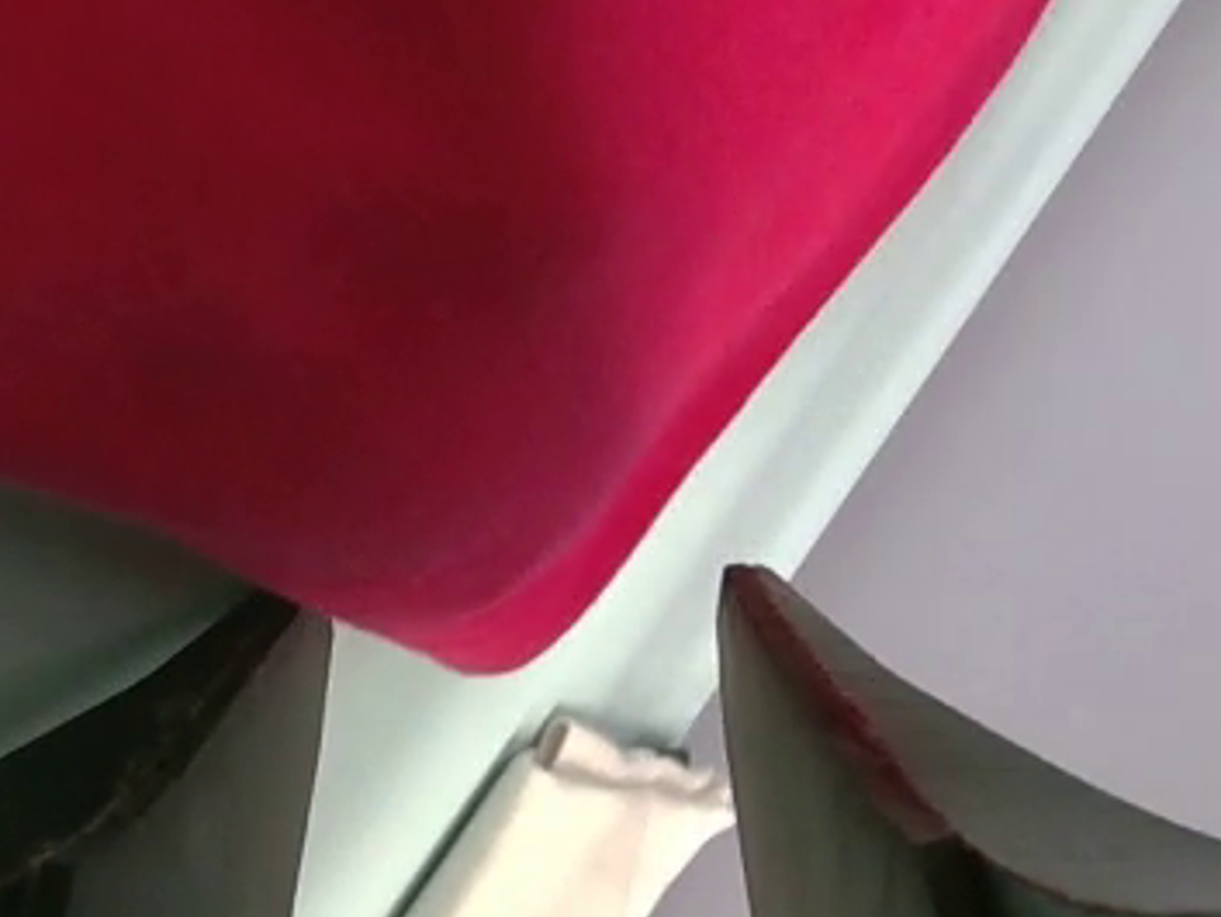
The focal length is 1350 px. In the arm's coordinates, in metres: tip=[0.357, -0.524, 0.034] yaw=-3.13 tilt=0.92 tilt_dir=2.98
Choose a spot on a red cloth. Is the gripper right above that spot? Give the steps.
Red cloth: pixel (288, 115)
Going straight down, the gripper lands at: (488, 562)
Offset right in the picture ≈ -0.007 m
Offset up in the picture ≈ 0.070 m
Picture right, in the arm's axes = (cos(yaw), sin(yaw)) = (cos(-3.13), sin(-3.13)) = (-1.000, -0.012)
Picture up, in the arm's axes = (-sin(yaw), cos(yaw)) = (0.012, -1.000)
Move = offset right × picture right + offset up × picture up = -0.007 × (-1.000, -0.012) + 0.070 × (0.012, -1.000) = (0.008, -0.070) m
Goal = tip + move = (0.357, -0.524) + (0.008, -0.070) = (0.365, -0.594) m
Length of the move = √(0.008² + (-0.070)²) = 0.070 m
Lined up (within 0.02 m)? 0.070 ≥ 0.02, so no
